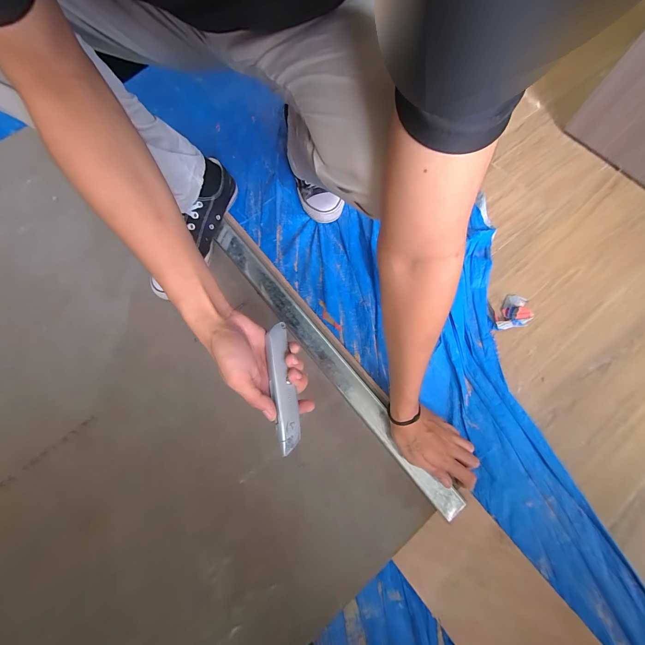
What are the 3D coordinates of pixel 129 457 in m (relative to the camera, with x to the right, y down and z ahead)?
(-0.290, 0.203, 0.426)

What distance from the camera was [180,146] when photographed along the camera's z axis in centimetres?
41.2

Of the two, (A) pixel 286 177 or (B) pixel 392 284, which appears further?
(A) pixel 286 177

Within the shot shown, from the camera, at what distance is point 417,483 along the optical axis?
403 mm

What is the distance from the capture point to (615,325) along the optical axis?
492mm

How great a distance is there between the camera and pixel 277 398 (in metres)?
0.31

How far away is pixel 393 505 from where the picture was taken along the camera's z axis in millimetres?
396

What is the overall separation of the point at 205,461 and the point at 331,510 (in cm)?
20.0

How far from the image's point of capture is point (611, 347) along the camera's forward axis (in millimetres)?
480

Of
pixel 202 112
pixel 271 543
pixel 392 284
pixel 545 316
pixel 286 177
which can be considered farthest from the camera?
pixel 202 112

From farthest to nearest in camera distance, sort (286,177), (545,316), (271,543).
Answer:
(286,177)
(545,316)
(271,543)

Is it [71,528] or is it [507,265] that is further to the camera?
[507,265]

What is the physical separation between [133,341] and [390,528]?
496 millimetres

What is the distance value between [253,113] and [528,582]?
3.122 ft

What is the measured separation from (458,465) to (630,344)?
1.281 feet

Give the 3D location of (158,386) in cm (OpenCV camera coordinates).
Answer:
(-26.6, 10.4, 46.0)

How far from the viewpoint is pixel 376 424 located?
433 millimetres

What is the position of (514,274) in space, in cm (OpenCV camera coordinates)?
(36.2, -9.1, 53.5)

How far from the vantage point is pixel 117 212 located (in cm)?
25.7

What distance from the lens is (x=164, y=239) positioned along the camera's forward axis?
0.28 m

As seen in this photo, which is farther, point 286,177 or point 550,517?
point 286,177

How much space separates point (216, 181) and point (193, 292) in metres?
0.30

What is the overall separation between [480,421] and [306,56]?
1.699ft
